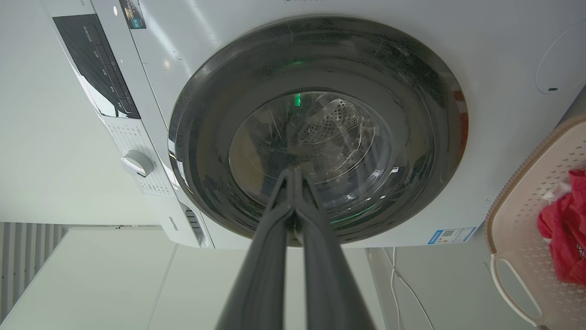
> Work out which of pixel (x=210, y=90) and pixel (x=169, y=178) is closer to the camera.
pixel (x=210, y=90)
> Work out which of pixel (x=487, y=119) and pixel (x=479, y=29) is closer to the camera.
pixel (x=479, y=29)
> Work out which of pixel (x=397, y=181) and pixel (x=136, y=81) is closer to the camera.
pixel (x=136, y=81)
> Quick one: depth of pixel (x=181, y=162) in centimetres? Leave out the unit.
38.0
